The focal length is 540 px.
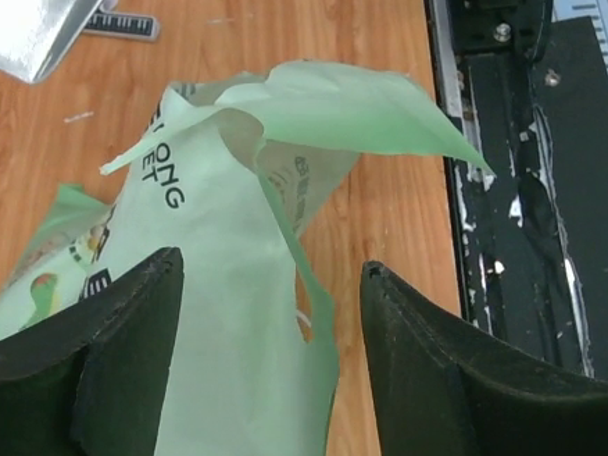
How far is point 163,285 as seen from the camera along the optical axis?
0.417 ft

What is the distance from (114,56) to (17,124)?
0.103 metres

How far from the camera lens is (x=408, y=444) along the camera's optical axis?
0.097 m

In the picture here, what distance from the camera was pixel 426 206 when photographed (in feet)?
1.272

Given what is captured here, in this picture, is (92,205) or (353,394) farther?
(92,205)

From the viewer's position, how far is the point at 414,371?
94 millimetres

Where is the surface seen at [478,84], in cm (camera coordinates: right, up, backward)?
(13.2, 10.9, -41.4)

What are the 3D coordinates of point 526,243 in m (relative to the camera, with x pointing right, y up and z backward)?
(0.148, -0.010, -0.371)

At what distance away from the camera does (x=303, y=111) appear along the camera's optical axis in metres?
0.197

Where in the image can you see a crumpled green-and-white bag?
(235, 264)

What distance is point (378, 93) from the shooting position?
22.1cm

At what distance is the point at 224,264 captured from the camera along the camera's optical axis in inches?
7.52

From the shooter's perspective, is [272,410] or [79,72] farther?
[79,72]

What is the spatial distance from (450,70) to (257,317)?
0.304m

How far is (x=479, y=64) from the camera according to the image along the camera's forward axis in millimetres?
419

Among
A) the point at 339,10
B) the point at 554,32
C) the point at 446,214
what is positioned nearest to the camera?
the point at 446,214

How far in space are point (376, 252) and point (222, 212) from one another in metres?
0.208

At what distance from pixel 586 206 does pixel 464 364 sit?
0.338 metres
